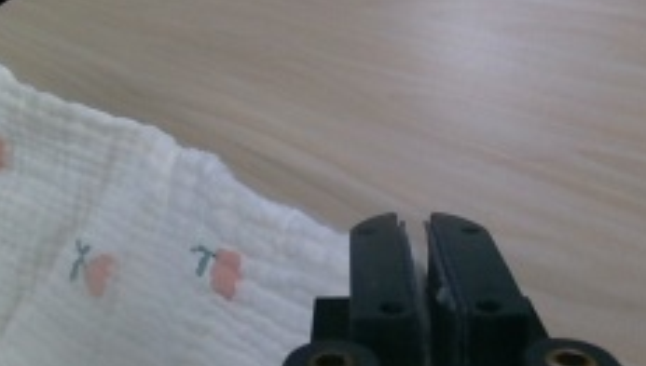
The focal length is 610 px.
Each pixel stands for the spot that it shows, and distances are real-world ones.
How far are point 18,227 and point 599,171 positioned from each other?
0.224 m

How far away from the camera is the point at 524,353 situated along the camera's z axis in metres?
0.070

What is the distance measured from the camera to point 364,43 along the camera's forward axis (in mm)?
347

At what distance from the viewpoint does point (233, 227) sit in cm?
17.8

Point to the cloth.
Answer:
(74, 300)

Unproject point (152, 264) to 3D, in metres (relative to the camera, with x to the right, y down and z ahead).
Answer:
(-0.054, 0.026, 0.195)

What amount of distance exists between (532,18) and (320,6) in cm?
13.4

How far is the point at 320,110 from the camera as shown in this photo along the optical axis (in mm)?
316

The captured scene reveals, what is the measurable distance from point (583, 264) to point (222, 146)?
0.187m

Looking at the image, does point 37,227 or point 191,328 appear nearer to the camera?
point 191,328

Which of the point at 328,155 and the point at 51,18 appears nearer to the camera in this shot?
the point at 328,155

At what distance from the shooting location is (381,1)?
1.221ft

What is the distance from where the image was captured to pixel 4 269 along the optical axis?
23.4cm

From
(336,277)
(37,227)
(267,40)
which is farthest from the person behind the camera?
(267,40)

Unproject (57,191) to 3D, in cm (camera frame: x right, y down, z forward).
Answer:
(-9.6, 0.3, 22.6)

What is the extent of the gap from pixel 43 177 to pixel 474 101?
0.610ft

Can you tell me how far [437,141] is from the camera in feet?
0.901

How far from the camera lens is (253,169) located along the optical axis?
0.300 m
